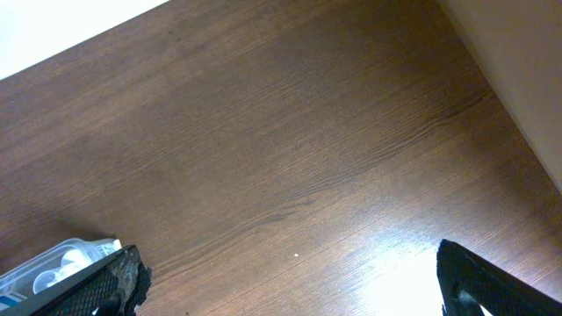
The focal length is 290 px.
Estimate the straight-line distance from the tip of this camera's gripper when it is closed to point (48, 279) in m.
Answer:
0.354

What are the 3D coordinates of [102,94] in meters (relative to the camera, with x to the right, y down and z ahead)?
(-0.293, -0.104, 0.470)

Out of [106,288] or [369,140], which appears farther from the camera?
[369,140]

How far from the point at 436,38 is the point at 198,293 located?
1.928 feet

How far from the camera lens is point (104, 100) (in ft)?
1.539

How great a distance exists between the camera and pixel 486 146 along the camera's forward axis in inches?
18.83

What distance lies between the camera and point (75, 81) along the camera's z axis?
47.2cm

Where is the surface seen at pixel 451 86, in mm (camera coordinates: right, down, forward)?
(301, -122, 491)

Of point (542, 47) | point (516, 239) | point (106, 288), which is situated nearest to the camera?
point (106, 288)

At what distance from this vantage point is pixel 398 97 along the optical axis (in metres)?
0.485

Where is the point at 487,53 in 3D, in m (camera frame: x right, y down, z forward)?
(0.357, -0.176, 0.482)

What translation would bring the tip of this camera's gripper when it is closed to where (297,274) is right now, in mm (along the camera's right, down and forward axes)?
(29, 147, 346)

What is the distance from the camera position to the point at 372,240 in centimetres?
45.1

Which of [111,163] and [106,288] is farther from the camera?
[111,163]

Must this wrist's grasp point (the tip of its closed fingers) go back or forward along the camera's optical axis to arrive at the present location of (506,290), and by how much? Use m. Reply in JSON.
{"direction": "back", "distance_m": 0.034}

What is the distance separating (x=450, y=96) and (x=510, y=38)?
0.371 ft

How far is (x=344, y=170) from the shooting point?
0.465 m

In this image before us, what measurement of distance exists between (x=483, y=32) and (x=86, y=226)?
0.717 metres

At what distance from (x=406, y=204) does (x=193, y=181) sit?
0.345 metres

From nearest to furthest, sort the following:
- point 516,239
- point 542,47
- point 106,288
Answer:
point 106,288
point 542,47
point 516,239

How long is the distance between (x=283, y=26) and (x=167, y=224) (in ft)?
1.259

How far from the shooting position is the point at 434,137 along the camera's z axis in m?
0.478

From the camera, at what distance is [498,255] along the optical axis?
45.4 centimetres

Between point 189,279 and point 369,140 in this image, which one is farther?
point 369,140

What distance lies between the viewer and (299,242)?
447 millimetres

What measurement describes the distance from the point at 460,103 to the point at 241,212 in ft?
1.366

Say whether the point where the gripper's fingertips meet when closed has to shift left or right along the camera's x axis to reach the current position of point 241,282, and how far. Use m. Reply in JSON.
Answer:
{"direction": "left", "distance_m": 0.056}
